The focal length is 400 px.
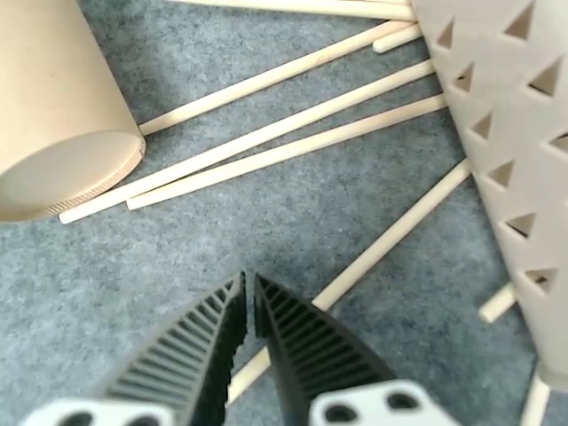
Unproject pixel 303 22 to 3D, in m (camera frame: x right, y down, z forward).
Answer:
(0.012, -0.078, 0.170)

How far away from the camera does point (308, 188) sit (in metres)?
0.166

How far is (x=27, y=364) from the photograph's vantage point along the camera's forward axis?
0.521ft

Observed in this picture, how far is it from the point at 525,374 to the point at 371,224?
8.5cm

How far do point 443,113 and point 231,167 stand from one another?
9.2 cm

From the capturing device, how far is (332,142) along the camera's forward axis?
16.6cm

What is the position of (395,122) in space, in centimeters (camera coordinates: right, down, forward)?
(5.0, -3.6, 16.8)

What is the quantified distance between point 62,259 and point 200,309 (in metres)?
0.082

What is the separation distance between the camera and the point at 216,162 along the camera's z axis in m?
0.165

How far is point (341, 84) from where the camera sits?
0.557ft

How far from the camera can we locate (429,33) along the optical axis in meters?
0.156

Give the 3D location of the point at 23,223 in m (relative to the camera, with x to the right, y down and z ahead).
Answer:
(-0.100, 0.006, 0.161)

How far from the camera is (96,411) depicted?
71 mm

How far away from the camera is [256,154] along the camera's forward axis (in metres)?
0.164

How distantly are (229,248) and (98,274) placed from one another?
5.3 cm

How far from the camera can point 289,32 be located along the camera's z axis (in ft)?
0.556

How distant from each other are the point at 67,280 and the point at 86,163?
5.5 cm

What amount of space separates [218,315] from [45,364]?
0.320 ft
